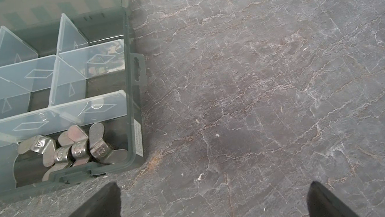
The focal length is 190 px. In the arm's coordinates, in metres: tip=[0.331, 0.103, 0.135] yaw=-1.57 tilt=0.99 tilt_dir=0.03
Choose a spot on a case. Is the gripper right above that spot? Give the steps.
Case: at (133, 123)
Spot straight below the gripper: (218, 200)
Gap right in the image: about -0.083 m
Gap up in the image: about 0.064 m
Image right, in the arm's axes = (cos(yaw), sin(yaw)) = (cos(-1.57), sin(-1.57)) = (0.001, -1.000)
Image up, in the arm's axes = (-sin(yaw), cos(yaw)) = (1.000, 0.001)
Move = gap right * image right + gap up * image up = -0.083 * (0.001, -1.000) + 0.064 * (1.000, 0.001) = (0.064, 0.083) m
New position = tip + move = (0.331, 0.103) + (0.064, 0.083) = (0.395, 0.186) m
Distance to move = sqrt(0.064^2 + 0.083^2) = 0.105 m
Lined up (within 0.02 m)? 0.105 >= 0.02, so no
